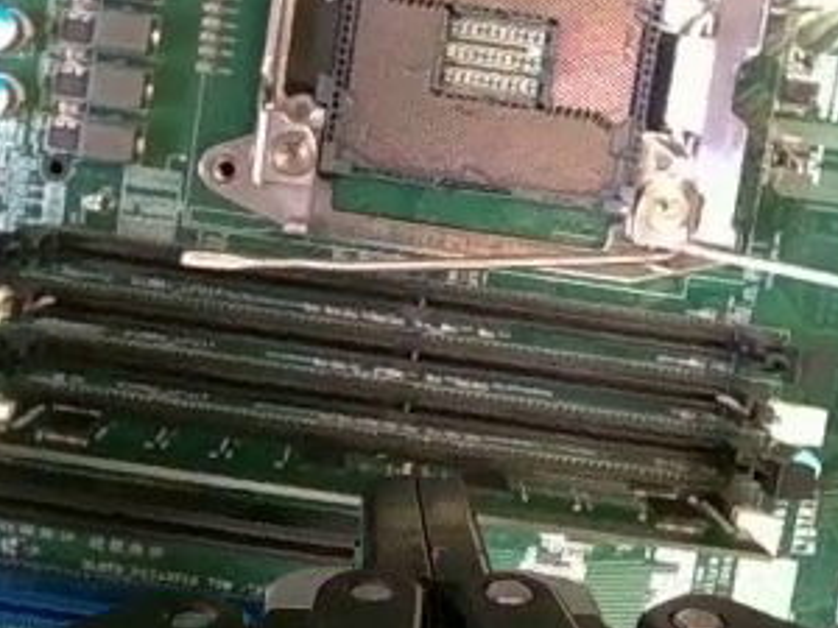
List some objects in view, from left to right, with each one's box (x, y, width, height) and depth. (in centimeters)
1. black memory slot: [0, 374, 737, 120]; 21.0 cm
2. black memory slot: [20, 276, 734, 140]; 20.8 cm
3. black memory slot: [31, 232, 760, 139]; 20.6 cm

